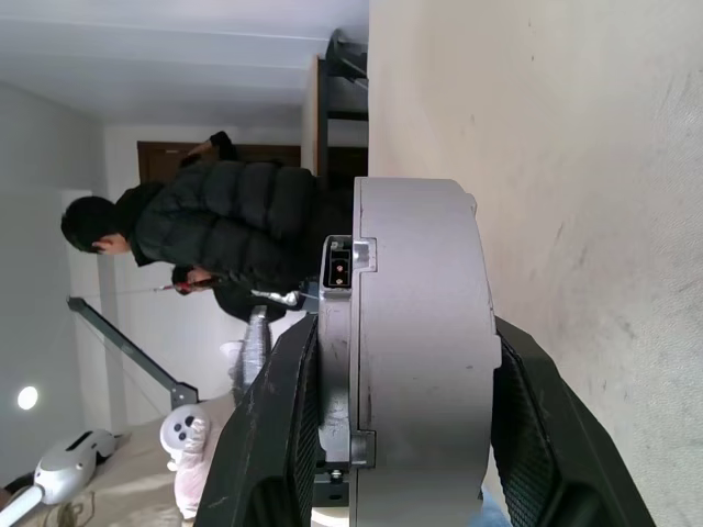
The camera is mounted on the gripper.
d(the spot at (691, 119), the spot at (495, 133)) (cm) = 13.2
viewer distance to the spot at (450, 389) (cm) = 7.3
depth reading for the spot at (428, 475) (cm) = 7.6
